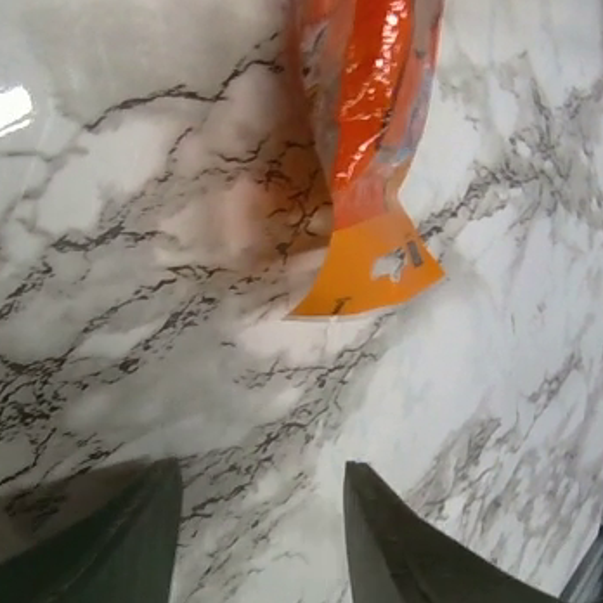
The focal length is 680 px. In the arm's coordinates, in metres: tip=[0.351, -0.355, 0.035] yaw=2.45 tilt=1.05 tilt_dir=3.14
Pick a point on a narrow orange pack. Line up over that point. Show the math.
Narrow orange pack: at (364, 21)
Going straight down, the gripper lands at: (193, 457)
Error right in the image ≈ 0.019 m
Error up in the image ≈ 0.093 m
Image right, in the arm's axes = (cos(yaw), sin(yaw)) = (cos(2.45), sin(2.45)) = (-0.770, 0.638)
Image up, in the arm's axes = (-sin(yaw), cos(yaw)) = (-0.638, -0.770)
Move = error right × image right + error up × image up = 0.019 × (-0.770, 0.638) + 0.093 × (-0.638, -0.770) = (-0.074, -0.059) m
Target = tip + move = (0.351, -0.355) + (-0.074, -0.059) = (0.277, -0.414) m
Distance to move = √((-0.074)² + (-0.059)²) = 0.095 m
Already lined up (within 0.02 m)? 0.095 ≥ 0.02, so no
